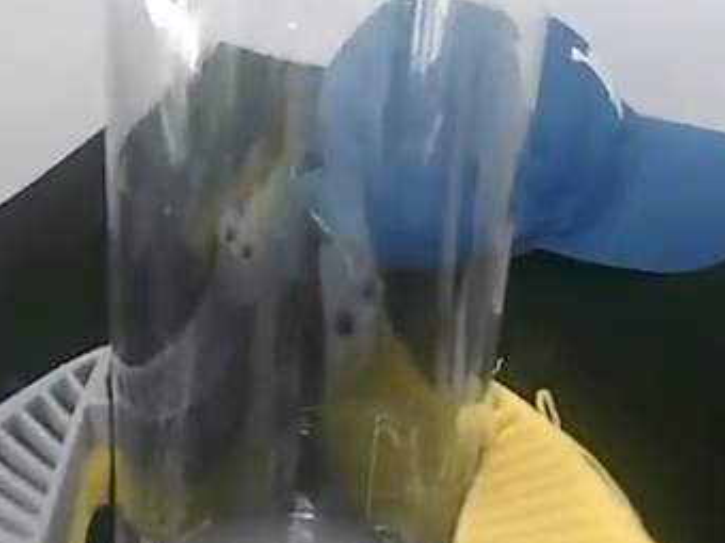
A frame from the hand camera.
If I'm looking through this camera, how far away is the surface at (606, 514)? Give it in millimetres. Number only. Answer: 103
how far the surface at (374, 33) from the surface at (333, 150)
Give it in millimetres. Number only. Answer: 12
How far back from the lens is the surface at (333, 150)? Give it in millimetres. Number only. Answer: 95
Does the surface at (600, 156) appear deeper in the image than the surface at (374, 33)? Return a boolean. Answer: True
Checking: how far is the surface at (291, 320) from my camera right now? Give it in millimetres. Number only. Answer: 102
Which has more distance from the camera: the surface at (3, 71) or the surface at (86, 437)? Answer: surface at (3, 71)
